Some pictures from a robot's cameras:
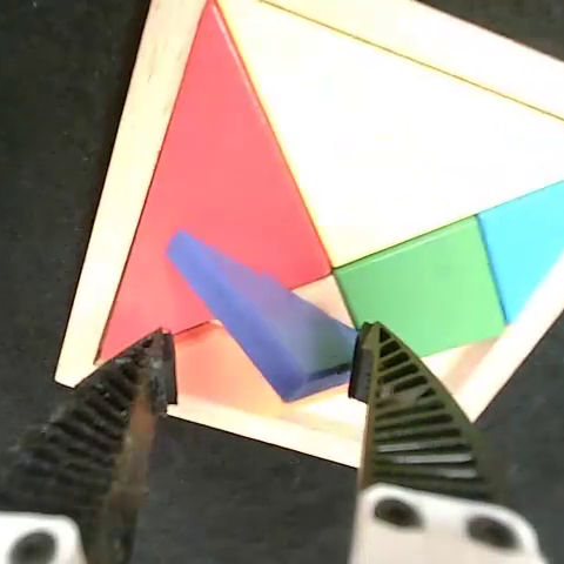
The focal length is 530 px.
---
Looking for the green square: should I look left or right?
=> right
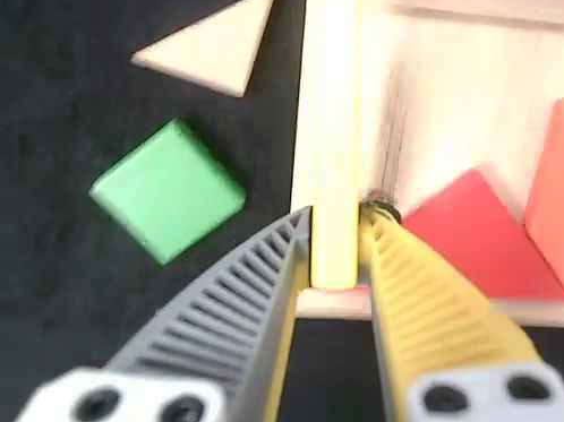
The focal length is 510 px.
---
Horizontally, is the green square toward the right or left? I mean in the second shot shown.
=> left
